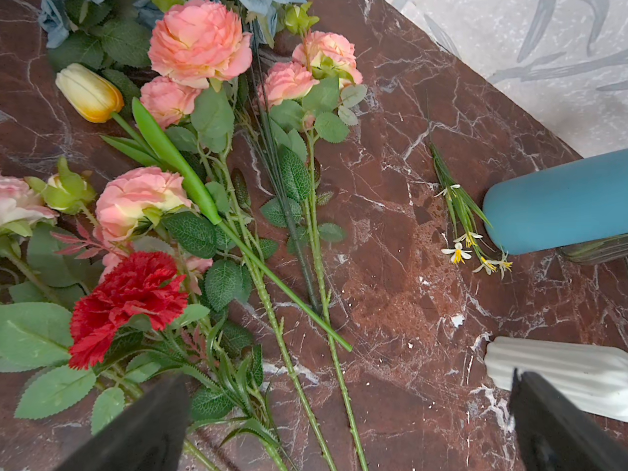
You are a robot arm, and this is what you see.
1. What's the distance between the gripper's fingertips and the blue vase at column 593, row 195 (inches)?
14.7 in
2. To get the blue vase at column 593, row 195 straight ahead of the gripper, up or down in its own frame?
Down
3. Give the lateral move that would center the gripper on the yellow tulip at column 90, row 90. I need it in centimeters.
Left by 20.1 cm
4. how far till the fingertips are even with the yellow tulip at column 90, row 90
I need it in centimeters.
20.6 cm
